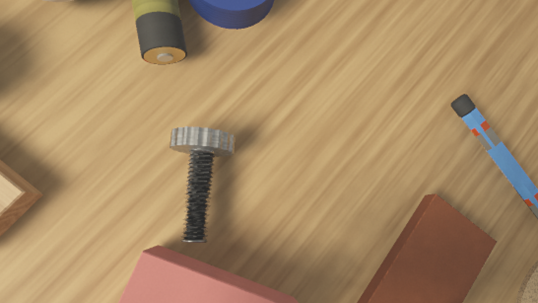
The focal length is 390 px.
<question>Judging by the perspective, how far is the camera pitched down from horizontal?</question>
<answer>78°</answer>
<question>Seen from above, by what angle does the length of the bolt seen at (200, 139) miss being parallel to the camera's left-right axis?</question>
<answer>86°</answer>
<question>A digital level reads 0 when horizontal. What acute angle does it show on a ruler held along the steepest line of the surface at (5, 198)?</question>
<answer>1°</answer>
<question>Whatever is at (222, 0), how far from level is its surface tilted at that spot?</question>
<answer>0°</answer>
